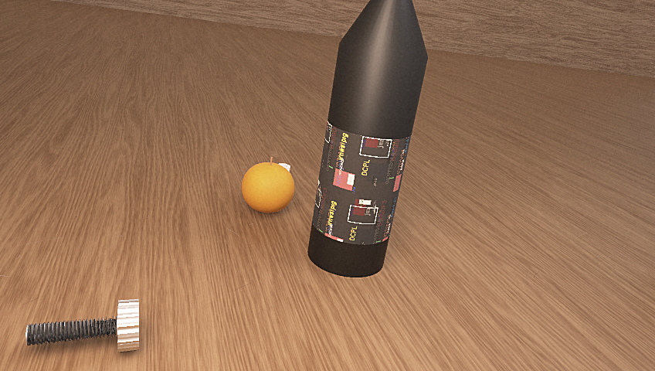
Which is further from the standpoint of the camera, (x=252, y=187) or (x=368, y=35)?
(x=252, y=187)

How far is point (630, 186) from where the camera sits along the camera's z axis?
3.349 ft

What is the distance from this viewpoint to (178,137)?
34.77 inches

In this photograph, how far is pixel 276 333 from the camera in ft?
1.399

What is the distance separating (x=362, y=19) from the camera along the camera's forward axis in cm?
46.1

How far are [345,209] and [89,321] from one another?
249mm

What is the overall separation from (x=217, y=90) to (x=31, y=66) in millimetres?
451

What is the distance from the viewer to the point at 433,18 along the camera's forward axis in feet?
11.817

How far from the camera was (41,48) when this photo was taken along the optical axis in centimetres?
146.7

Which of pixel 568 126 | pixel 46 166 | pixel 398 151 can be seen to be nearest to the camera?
pixel 398 151

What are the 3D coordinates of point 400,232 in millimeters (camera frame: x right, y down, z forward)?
(96, 61, 653)

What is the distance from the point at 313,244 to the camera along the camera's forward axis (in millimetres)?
542

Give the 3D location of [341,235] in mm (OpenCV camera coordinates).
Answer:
(15, 51, 513)

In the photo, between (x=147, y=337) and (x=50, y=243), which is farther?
(x=50, y=243)

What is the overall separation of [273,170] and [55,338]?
0.321 m

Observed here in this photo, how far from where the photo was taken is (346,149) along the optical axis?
484 mm

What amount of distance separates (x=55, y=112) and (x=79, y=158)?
24.9cm

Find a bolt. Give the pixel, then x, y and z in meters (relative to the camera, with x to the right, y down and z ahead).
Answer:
(88, 328), at (-0.175, 0.105, 0.364)
